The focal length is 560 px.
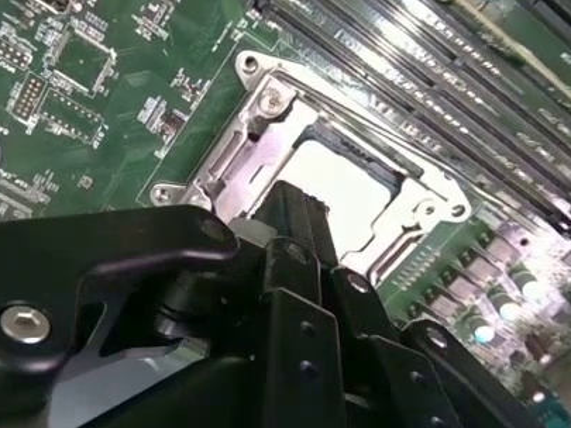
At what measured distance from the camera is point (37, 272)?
77mm

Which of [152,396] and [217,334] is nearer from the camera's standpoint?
[152,396]

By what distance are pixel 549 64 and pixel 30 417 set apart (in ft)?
0.620

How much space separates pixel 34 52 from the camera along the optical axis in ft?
0.589

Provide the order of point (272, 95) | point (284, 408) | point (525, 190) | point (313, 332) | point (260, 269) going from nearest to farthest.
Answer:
point (284, 408), point (313, 332), point (260, 269), point (272, 95), point (525, 190)

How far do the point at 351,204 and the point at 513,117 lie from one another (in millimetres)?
63

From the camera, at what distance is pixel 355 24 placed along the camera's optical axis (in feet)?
0.593

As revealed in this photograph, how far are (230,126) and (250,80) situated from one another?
0.016m

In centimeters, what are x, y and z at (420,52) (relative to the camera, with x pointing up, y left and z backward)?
(5.2, -4.3, -18.6)

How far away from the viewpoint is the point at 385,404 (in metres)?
0.087

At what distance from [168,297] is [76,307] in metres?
0.030

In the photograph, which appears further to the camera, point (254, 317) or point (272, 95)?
point (272, 95)

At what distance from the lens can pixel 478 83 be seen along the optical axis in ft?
0.628

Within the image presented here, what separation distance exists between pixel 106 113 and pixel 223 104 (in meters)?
0.040

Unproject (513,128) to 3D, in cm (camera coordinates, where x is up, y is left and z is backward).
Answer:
(2.9, -7.9, -20.1)

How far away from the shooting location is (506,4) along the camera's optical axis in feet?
0.602

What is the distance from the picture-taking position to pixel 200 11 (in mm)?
178

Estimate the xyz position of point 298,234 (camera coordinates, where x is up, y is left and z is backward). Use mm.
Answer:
(-5, -3, -138)

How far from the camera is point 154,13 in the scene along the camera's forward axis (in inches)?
6.96

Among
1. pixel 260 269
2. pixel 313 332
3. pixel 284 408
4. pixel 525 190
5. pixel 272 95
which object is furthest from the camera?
pixel 525 190

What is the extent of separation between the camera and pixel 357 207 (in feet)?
0.669

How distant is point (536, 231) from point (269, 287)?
6.11 inches

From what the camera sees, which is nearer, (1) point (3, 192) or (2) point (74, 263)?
(2) point (74, 263)
